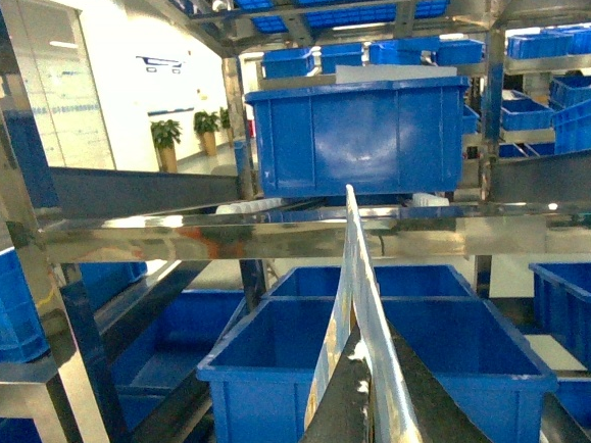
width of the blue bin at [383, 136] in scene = 16.9 cm
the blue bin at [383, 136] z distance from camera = 64.2 cm
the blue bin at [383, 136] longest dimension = 32.6 cm
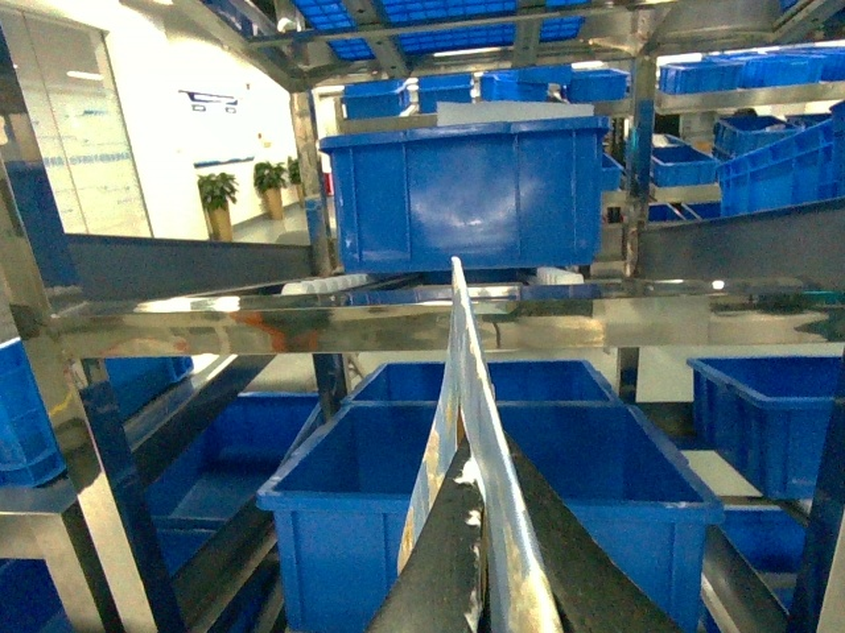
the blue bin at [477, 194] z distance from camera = 64.6 cm
